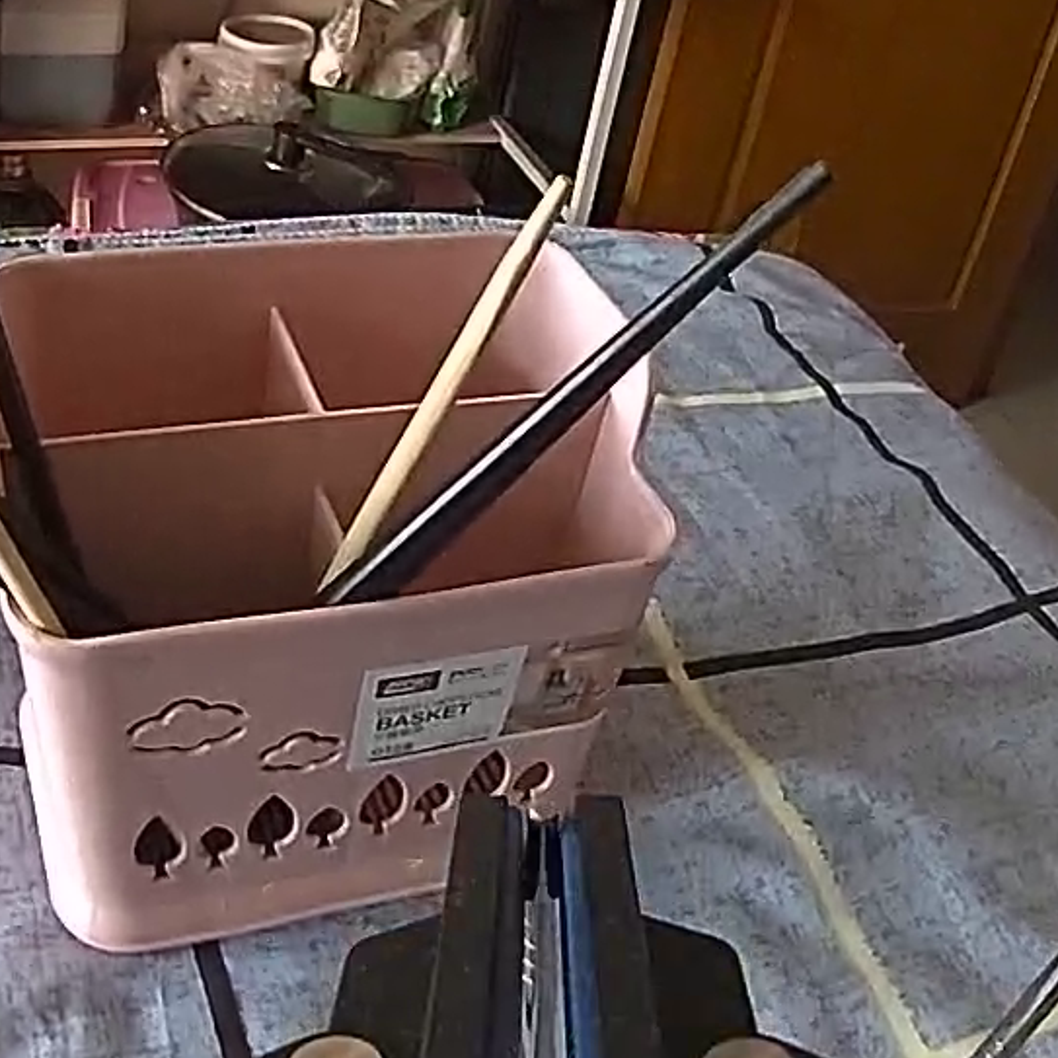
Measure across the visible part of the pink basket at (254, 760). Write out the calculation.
Actual span ~ 17.0 cm
Opposite edges: (323, 240), (366, 903)
Span in pixels = sqrt((366 - 323)**2 + (903 - 240)**2) = 664 px
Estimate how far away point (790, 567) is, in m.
0.440
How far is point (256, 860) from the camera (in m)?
0.280
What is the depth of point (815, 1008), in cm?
29.7
